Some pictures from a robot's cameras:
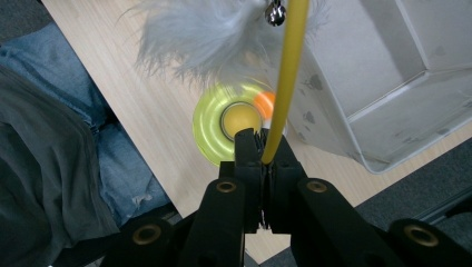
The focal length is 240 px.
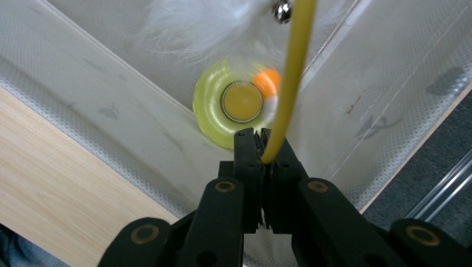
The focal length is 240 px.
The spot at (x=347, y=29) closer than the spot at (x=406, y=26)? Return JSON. {"estimate": false}
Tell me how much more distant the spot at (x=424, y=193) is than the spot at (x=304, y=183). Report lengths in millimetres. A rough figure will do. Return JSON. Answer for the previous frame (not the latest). {"estimate_mm": 1085}
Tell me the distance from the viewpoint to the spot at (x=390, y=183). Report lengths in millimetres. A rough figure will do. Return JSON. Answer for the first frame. {"estimate_mm": 468}
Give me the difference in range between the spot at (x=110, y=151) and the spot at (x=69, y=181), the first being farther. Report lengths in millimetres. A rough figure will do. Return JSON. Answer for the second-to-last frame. {"estimate_mm": 67}
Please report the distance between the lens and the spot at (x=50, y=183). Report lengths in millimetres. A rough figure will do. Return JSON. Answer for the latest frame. {"estimate_mm": 302}
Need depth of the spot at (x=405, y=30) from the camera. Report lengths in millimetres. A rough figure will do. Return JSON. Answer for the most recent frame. {"estimate_mm": 134}
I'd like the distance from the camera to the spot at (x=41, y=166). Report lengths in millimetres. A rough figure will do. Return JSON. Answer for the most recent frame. {"estimate_mm": 298}
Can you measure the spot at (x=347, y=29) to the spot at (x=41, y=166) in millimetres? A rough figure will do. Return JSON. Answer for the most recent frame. {"estimate_mm": 391}
